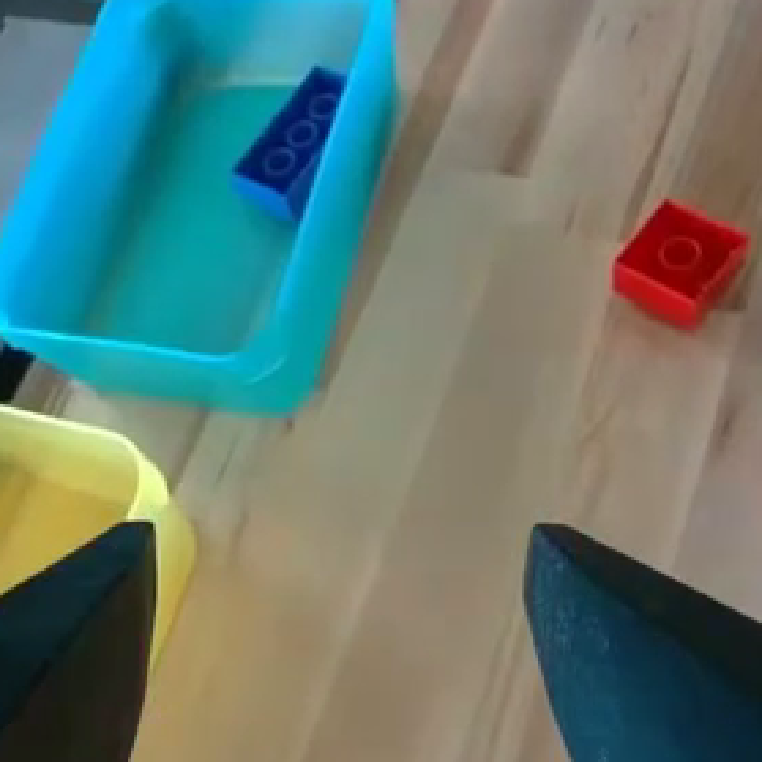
(1) A person facing toward the camera: which side of the blue brick seen at (x=279, y=165) is the red block seen at (x=681, y=260) on for them, right or left? Return JSON.
Solution: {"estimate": "left"}
(2) Suppose a light puff of air blows the red block seen at (x=681, y=260) slightly toward the camera's right. Do the red block seen at (x=681, y=260) and the blue brick seen at (x=279, y=165) end up closer together or further apart? Return JSON.
Solution: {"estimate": "further apart"}
